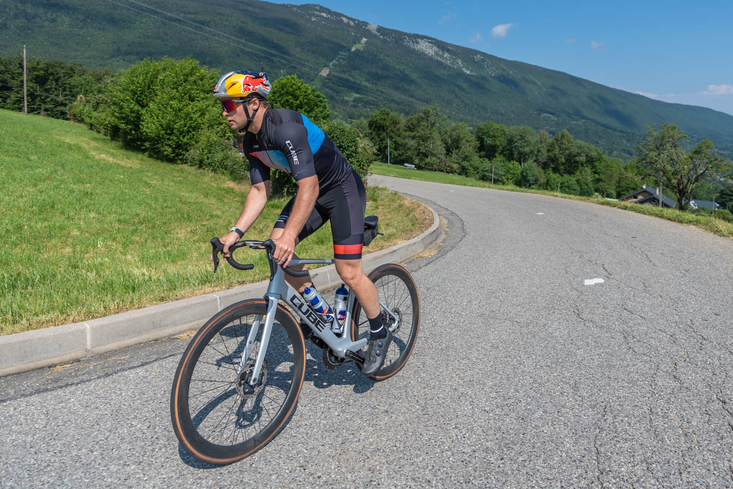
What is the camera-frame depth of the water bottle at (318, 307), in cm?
289.8
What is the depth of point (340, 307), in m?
3.148
